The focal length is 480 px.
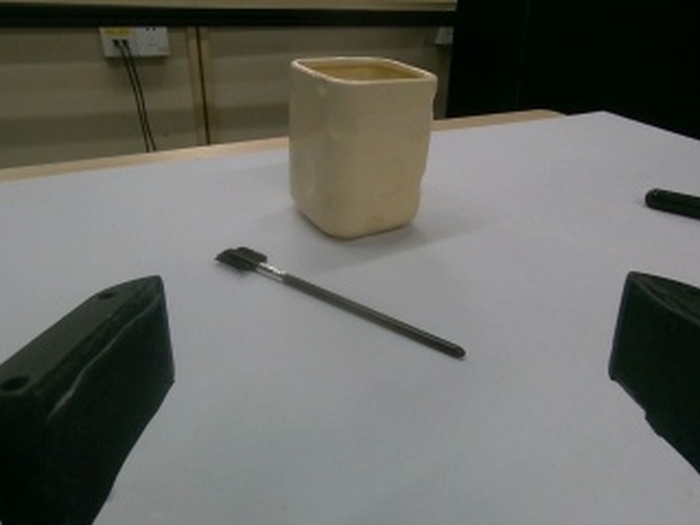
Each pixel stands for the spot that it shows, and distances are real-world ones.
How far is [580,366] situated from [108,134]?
1445mm

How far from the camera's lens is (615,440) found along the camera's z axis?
20.5 cm

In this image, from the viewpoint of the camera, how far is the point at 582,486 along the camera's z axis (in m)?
0.186

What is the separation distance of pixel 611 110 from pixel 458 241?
3.738 feet

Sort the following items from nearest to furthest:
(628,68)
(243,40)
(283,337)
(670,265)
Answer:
1. (283,337)
2. (670,265)
3. (628,68)
4. (243,40)

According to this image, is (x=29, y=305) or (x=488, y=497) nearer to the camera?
(x=488, y=497)

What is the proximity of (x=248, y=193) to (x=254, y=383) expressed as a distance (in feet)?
0.699

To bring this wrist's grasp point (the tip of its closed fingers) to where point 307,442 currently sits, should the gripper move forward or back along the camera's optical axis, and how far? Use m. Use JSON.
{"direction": "forward", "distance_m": 0.081}

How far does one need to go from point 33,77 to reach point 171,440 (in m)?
1.368

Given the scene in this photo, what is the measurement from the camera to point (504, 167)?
0.485 m

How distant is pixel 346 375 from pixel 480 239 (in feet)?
0.564

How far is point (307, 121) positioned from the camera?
31.0 centimetres

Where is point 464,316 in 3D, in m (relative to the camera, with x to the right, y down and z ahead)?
(0.066, 0.031, 0.272)

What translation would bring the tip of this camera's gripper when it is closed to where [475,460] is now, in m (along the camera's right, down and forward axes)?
(0.043, 0.073, 0.079)

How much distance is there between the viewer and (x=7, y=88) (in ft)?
3.885

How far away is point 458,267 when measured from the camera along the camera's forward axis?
1.037 ft

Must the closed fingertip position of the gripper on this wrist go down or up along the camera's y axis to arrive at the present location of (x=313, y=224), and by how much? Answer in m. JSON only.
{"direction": "up", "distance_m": 0.036}

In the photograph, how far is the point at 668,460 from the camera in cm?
19.7

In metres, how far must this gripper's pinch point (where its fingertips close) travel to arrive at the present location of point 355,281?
0.182

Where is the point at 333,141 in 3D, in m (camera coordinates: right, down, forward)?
(-0.010, -0.075, 0.293)

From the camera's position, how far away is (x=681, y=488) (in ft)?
0.614

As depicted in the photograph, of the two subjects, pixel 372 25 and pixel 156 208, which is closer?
pixel 156 208

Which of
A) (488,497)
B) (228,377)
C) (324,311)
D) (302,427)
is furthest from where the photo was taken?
(324,311)

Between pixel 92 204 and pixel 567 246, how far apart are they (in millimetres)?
362

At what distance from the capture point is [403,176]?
326 mm

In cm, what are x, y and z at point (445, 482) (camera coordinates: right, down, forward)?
(3.7, 8.5, 18.4)
